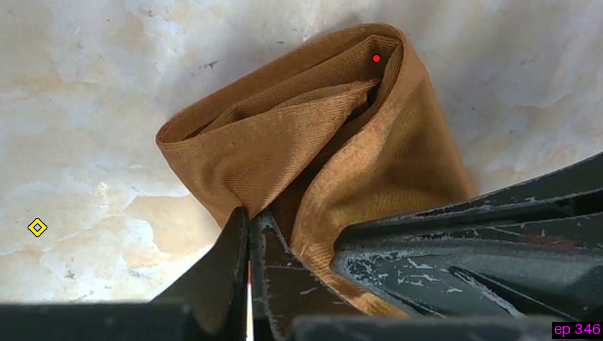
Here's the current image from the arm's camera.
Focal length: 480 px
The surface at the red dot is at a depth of 0.15 meters.
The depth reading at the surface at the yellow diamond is 0.15 meters.
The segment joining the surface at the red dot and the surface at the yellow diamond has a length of 0.12 meters.
